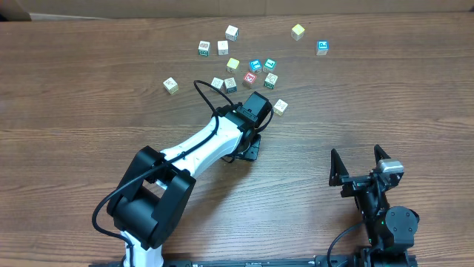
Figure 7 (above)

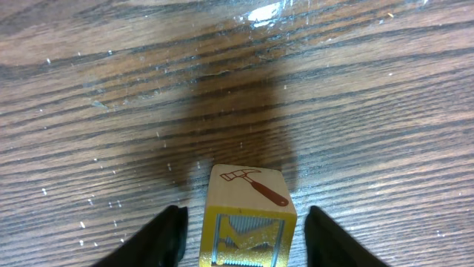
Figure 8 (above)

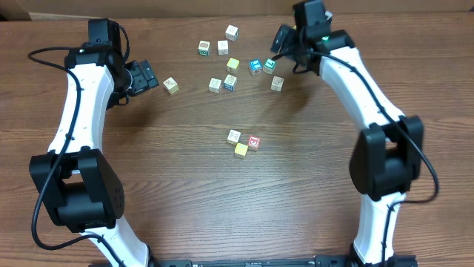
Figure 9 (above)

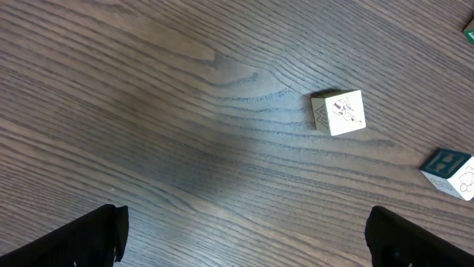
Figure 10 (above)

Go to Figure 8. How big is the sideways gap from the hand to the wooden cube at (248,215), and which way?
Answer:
Right: 4 mm.
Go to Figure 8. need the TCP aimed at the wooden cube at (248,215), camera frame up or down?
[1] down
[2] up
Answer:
[2] up
